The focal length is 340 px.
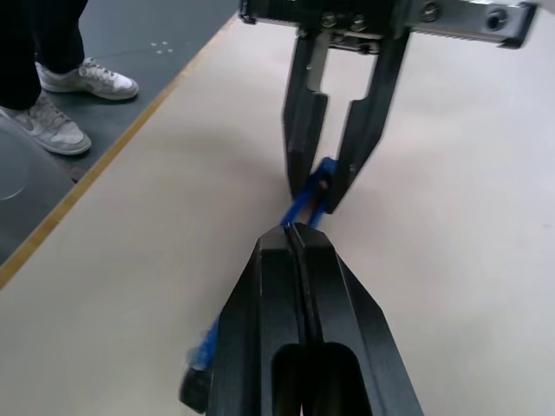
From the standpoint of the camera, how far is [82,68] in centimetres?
102.0

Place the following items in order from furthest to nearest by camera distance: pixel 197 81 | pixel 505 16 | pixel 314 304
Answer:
1. pixel 197 81
2. pixel 505 16
3. pixel 314 304

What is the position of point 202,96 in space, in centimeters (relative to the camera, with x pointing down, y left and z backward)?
(-6.0, 3.8, -18.4)

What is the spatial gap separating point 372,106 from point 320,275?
86 millimetres

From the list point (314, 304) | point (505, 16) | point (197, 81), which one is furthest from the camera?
point (197, 81)

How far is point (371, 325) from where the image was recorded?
0.210 feet

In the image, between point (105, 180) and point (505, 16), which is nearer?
point (505, 16)

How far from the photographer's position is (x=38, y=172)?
0.29 m

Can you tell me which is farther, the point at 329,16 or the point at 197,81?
the point at 197,81

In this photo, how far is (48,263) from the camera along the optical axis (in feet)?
0.41

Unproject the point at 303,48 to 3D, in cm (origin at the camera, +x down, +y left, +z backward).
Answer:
(-6.4, -1.2, -13.6)

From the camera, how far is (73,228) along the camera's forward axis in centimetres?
13.3

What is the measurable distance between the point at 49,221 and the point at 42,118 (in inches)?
39.15

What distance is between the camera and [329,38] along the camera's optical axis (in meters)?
0.13

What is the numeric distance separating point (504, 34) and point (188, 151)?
0.13m

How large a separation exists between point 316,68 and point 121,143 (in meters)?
0.10

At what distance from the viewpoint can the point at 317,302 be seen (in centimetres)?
6.3

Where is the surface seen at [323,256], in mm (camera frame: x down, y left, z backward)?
(11, -11, -74)

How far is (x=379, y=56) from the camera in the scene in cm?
12.5

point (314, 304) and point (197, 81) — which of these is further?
point (197, 81)

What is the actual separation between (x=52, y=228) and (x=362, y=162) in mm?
126

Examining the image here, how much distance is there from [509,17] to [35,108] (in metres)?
1.11

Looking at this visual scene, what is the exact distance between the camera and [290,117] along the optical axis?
15.1 cm
